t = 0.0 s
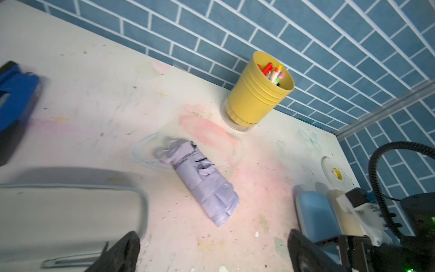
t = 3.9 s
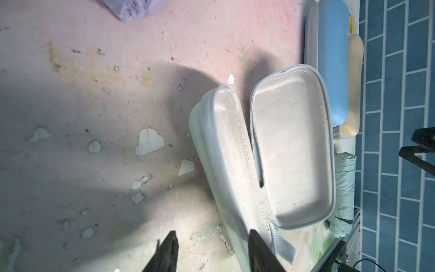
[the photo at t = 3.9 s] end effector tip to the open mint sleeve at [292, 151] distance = 11.6 cm
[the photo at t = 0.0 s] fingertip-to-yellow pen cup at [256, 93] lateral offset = right: 9.7 cm
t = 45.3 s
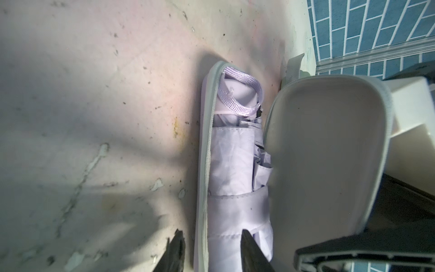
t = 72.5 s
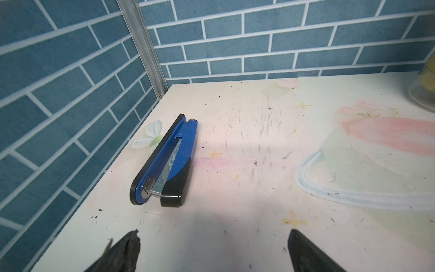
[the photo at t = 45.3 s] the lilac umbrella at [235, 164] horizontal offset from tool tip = right: 1.7 cm
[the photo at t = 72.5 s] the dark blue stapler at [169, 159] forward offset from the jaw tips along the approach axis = 13.8 cm
